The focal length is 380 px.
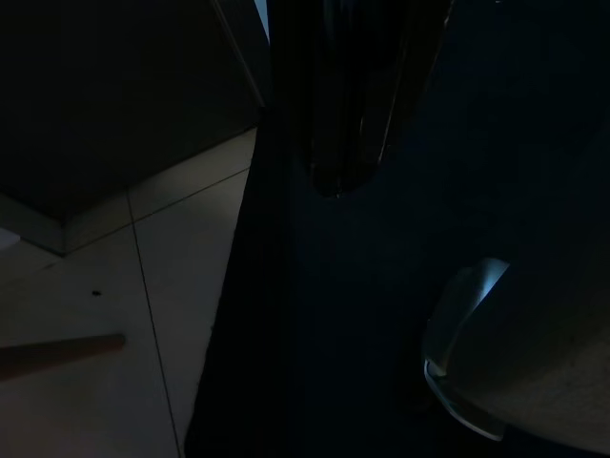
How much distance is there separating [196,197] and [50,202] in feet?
1.04

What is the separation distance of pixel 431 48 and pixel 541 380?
107 mm

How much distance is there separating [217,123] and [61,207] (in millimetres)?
389

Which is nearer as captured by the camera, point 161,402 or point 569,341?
point 569,341

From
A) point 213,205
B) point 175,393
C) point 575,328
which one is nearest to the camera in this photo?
point 575,328

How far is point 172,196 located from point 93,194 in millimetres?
180

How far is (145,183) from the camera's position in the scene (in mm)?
803

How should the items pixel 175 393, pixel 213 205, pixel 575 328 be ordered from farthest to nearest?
pixel 213 205 > pixel 175 393 > pixel 575 328

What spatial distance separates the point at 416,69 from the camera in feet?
0.21

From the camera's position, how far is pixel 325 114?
7.1 centimetres

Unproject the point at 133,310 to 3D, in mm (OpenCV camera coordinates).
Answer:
(-323, 140, 709)

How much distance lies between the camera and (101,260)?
770 millimetres

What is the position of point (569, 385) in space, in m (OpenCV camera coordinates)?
(0.078, 0.044, 0.110)

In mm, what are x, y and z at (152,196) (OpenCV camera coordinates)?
(-320, -83, 786)

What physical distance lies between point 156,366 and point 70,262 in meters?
0.33

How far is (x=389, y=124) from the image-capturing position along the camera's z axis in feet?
0.24

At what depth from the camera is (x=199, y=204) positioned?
749 mm

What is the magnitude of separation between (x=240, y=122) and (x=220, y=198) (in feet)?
0.52

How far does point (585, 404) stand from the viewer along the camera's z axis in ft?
0.38

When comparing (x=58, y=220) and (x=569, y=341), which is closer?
(x=569, y=341)

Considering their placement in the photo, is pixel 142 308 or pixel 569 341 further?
pixel 142 308

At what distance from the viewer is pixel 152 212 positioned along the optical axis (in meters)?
0.77

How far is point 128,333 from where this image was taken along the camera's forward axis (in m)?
0.69
